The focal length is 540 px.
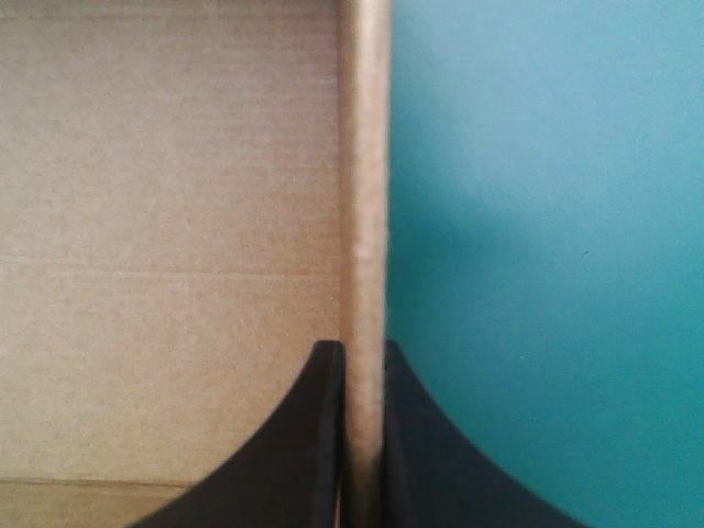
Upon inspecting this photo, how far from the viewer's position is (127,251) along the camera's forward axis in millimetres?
180

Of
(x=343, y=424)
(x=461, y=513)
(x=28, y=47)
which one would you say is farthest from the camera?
(x=28, y=47)

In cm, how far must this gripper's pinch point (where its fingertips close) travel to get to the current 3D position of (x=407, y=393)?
2.9

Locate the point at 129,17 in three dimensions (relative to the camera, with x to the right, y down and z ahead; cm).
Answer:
(-6.5, -6.5, 16.2)

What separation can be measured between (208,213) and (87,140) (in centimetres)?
4.4

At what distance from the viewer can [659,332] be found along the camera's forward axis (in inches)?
7.11

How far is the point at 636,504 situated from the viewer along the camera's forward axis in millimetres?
195

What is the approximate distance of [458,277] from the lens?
0.181 m

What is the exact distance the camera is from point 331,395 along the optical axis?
0.093 m

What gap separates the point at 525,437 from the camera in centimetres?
19.2

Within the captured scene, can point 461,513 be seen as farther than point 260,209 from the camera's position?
No

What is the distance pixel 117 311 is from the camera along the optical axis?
0.185 m

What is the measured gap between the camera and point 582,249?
0.176 metres

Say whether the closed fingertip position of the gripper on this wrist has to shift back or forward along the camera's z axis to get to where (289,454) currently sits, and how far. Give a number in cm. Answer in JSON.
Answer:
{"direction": "back", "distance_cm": 4.7}

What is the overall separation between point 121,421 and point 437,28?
0.559 feet

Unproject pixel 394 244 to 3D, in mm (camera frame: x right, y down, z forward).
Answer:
(14, 2, 179)

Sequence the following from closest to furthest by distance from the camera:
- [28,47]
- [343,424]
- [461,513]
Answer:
[461,513] < [343,424] < [28,47]

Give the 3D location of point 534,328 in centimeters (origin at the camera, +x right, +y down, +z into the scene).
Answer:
(6.2, 3.0, 18.3)

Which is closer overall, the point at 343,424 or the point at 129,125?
the point at 343,424

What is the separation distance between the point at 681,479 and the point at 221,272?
6.91 inches

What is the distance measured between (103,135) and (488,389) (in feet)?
0.501

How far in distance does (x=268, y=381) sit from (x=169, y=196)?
0.070 m

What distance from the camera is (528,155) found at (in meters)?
0.171

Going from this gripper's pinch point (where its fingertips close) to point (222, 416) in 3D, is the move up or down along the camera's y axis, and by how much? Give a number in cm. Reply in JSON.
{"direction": "down", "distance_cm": 3.0}

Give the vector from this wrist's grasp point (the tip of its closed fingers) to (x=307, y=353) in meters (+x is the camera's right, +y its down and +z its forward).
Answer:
(-0.016, 0.007, 0.061)

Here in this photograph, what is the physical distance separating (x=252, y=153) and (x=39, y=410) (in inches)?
4.80
